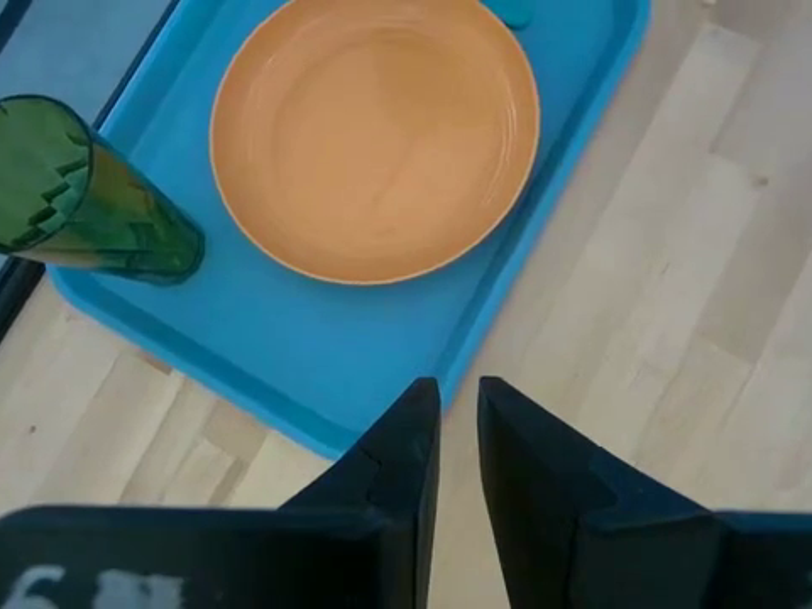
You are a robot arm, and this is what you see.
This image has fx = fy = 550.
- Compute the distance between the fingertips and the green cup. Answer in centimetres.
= 26.6
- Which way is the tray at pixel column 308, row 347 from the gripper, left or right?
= left
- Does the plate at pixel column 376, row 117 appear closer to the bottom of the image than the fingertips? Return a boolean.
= false
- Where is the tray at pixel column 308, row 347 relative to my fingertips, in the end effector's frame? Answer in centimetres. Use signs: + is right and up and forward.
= (-8.3, -11.4, 28.7)
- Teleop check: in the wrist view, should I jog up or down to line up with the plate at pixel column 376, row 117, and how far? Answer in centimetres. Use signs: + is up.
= 5.1
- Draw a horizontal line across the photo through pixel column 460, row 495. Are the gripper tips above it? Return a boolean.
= true
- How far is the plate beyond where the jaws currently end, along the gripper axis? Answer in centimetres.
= 36.3
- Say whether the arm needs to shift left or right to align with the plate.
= left
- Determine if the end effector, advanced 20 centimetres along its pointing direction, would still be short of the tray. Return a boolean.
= true
